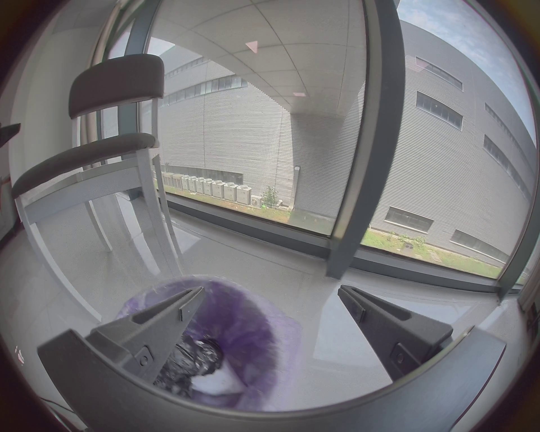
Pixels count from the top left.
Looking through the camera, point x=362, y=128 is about 14.7 inches away.
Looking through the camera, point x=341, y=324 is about 13.4 inches away.
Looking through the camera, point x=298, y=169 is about 21.5 inches away.
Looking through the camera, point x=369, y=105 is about 12.1 inches away.
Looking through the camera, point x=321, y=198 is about 22.0 inches away.
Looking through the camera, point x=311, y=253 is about 23.1 inches away.
